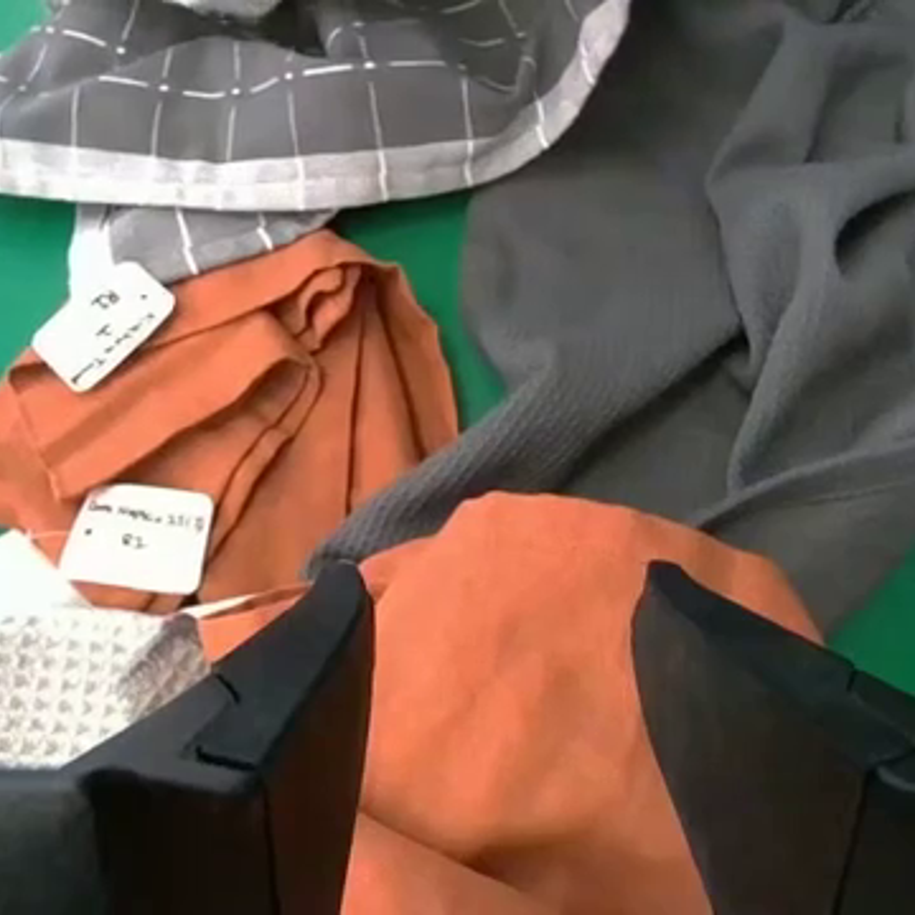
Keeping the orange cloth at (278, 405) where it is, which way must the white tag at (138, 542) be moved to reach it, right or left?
Right
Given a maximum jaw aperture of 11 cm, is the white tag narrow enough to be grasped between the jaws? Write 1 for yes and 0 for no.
1
